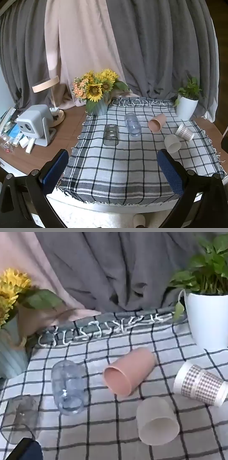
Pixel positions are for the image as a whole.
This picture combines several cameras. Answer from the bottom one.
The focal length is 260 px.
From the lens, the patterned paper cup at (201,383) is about 47.5 cm away.
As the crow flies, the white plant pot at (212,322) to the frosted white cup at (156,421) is 28.5 cm.
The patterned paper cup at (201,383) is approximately 5.9 cm in width.
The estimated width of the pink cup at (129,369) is 6.8 cm.
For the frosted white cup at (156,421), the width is 6.6 cm.
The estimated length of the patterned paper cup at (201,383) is 10.3 cm.
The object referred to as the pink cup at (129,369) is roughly 12.2 cm long.
